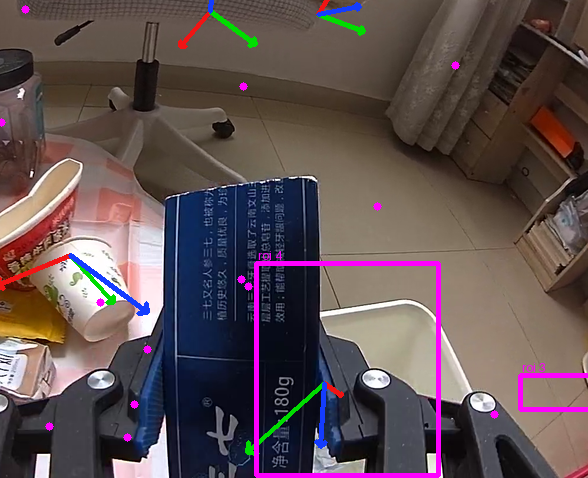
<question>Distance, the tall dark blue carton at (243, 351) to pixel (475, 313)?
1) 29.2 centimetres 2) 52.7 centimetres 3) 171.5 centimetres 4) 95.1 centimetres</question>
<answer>4</answer>
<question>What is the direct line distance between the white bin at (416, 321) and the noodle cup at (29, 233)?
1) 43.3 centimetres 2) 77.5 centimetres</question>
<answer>1</answer>
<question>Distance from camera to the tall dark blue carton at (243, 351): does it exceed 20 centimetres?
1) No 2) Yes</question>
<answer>1</answer>
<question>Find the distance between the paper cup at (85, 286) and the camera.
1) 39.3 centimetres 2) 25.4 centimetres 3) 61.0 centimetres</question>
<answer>2</answer>
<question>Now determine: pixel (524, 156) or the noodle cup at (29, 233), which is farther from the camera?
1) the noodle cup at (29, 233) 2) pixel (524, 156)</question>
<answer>2</answer>
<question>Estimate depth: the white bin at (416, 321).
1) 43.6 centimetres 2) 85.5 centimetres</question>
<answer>1</answer>
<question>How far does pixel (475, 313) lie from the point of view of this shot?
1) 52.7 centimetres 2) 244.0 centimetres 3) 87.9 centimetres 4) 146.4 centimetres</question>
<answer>3</answer>
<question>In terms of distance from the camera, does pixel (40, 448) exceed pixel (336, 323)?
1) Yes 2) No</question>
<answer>2</answer>
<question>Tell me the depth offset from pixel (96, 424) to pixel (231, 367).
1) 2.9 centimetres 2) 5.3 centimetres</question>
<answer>1</answer>
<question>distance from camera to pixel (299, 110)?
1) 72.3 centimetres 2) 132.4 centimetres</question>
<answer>2</answer>
